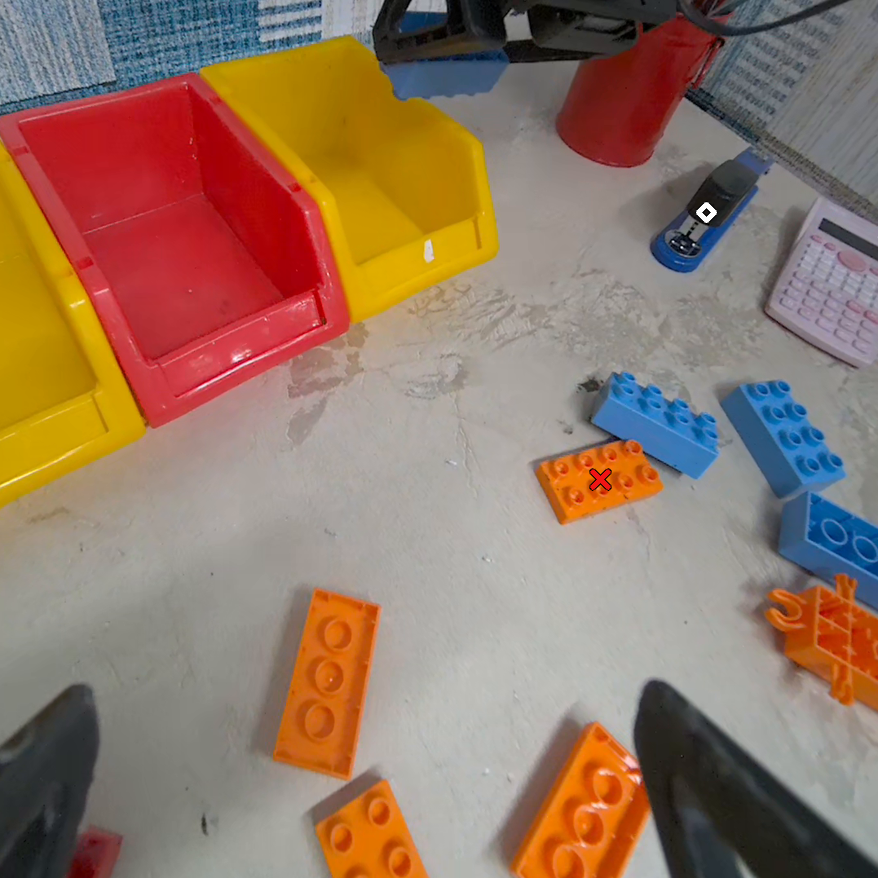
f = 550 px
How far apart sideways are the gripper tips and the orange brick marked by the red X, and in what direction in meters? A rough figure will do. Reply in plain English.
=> That's 0.13m to the right.
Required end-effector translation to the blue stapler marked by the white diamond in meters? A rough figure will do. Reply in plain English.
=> 0.25m to the right, 0.02m up and 0.33m forward, gripper frame.
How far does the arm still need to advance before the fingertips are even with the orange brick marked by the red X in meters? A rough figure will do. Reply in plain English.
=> 0.18m.
